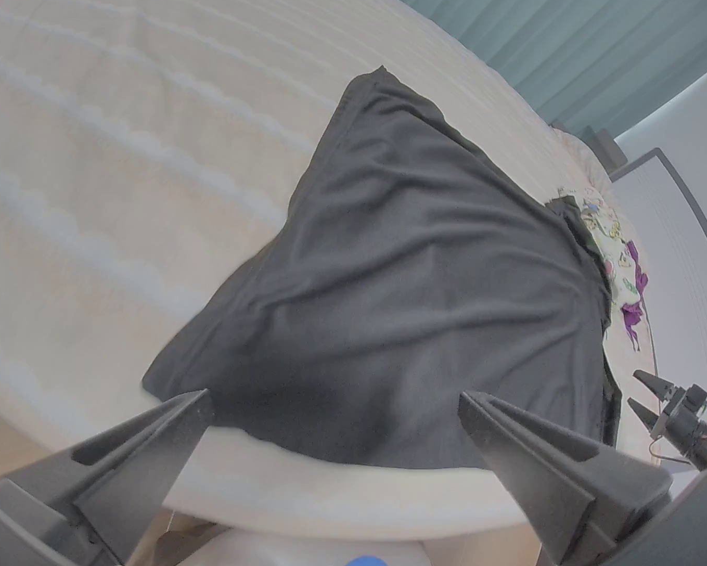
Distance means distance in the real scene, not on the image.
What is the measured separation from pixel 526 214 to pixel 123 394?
48.4 centimetres

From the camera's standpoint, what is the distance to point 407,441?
5.78 inches

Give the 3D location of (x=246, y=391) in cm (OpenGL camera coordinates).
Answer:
(-4.8, -5.1, -11.4)

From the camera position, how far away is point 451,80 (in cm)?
47.0

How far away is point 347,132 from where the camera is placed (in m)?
0.218

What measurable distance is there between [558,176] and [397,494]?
34.50 inches

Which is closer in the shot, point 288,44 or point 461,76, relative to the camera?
point 288,44

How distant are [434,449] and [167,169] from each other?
241 millimetres

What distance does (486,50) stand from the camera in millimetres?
1050

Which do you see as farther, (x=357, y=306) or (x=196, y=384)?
(x=357, y=306)

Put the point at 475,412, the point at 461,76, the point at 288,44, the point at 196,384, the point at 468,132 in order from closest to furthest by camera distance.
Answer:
the point at 475,412 → the point at 196,384 → the point at 288,44 → the point at 468,132 → the point at 461,76

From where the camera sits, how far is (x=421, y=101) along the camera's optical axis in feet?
0.962

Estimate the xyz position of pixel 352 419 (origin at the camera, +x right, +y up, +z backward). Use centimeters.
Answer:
(0.0, -7.2, -13.5)

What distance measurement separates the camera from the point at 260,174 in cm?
16.7

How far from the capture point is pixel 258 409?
11.4 centimetres

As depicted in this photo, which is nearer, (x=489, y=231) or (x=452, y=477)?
(x=452, y=477)

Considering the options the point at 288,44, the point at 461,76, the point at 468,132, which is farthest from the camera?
the point at 461,76

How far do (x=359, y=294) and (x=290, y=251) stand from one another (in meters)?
0.049

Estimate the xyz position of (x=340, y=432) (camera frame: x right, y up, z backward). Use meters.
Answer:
(-0.006, -0.077, -0.130)

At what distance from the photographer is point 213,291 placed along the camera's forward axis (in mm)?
129

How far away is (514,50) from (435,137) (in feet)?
4.808

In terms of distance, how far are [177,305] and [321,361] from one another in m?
0.079

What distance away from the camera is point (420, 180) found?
0.241m
